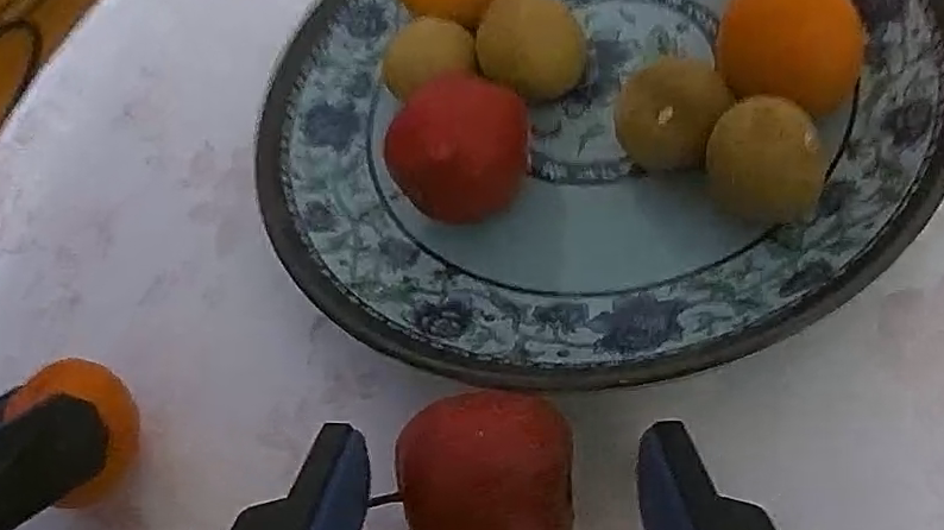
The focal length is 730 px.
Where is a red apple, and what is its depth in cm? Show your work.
Location: (482, 465)
Edge pixels: (397, 481), (570, 481)
Size in pixels = 570 - 397 = 173 px
True size ~ 2.9 cm
Depth = focal length * true size / size in pixels = 730 * 2.9 / 173 = 12.2 cm
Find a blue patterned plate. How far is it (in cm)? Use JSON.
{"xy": [614, 277], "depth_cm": 14.7}
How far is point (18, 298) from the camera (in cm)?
21.3
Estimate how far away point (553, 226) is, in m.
0.159
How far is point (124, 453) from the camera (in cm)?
14.4
